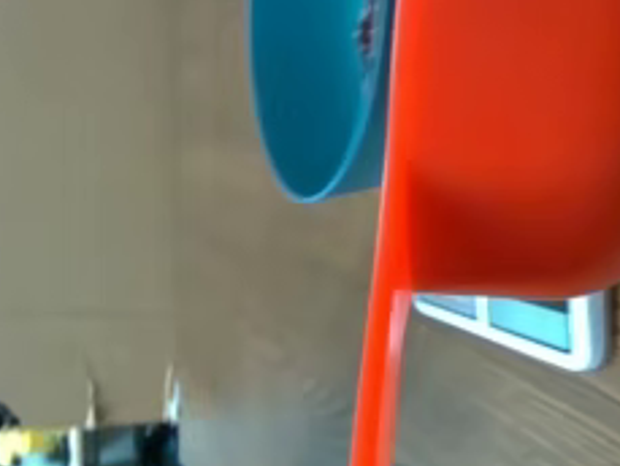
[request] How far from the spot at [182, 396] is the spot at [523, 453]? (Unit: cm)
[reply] ~82.5 cm
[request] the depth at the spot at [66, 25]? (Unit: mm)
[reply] ~1069 mm
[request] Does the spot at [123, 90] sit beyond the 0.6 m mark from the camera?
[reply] yes
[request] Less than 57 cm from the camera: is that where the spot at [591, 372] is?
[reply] yes
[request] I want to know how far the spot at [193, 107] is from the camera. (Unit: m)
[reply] ~1.058 m
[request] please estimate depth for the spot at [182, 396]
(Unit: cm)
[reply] ~117.1 cm
